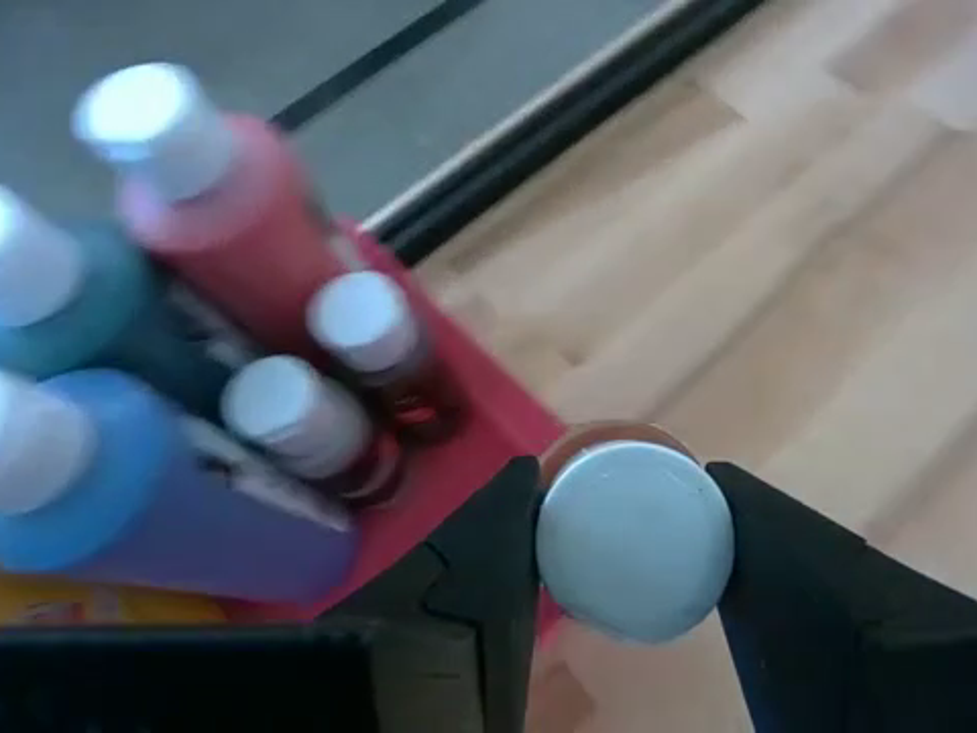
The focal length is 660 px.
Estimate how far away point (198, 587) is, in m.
0.20
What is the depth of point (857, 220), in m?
0.32
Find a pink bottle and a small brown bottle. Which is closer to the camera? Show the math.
Pink bottle: pixel (220, 214), depth ≈ 17.9 cm
Small brown bottle: pixel (365, 326), depth ≈ 20.5 cm
Compare the depths: 17.9 < 20.5
Closer: pink bottle
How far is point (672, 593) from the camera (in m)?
0.09
